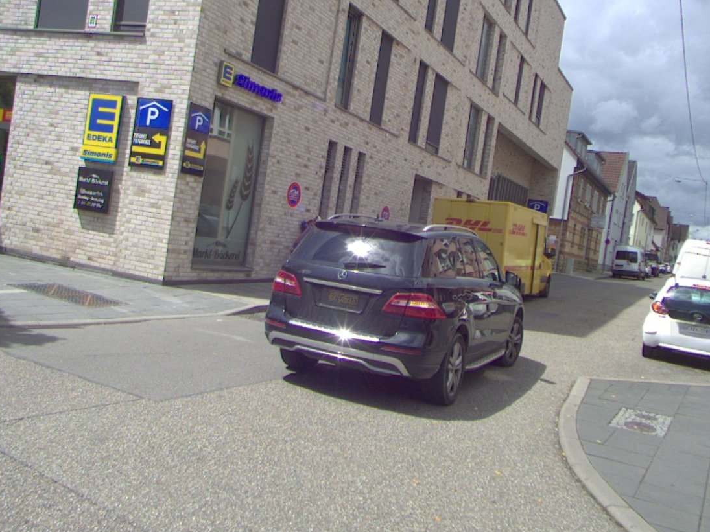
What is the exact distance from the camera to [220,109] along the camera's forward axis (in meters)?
13.1

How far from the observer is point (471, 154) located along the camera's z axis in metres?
25.9

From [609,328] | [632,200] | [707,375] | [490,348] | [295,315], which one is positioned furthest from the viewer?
[632,200]

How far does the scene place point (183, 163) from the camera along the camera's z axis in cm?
1152

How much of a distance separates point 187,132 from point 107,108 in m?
1.81

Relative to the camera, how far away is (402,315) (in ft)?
19.1

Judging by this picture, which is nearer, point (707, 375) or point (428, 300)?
point (428, 300)

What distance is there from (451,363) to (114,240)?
8101mm

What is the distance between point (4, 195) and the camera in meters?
12.9

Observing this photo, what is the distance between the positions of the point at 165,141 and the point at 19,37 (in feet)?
14.1

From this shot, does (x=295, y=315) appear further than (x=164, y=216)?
No

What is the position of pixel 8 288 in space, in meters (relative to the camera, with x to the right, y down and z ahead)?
(-5.03, 0.30, 9.11)

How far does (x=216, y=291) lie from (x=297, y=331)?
6191 millimetres

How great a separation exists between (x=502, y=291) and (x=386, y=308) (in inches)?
103

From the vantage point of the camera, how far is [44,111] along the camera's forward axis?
1257 cm

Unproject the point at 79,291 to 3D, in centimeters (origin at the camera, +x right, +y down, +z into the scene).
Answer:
(-428, 39, 979)

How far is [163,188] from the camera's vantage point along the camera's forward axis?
1163 cm

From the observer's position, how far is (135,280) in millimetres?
11715

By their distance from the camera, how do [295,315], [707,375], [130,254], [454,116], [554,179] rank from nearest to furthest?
1. [295,315]
2. [707,375]
3. [130,254]
4. [454,116]
5. [554,179]

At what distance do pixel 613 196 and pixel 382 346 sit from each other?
62.6m

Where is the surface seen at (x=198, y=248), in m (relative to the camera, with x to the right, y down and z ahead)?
(-3.13, -0.34, 12.66)

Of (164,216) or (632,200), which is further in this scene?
(632,200)

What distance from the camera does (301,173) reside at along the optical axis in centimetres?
1493
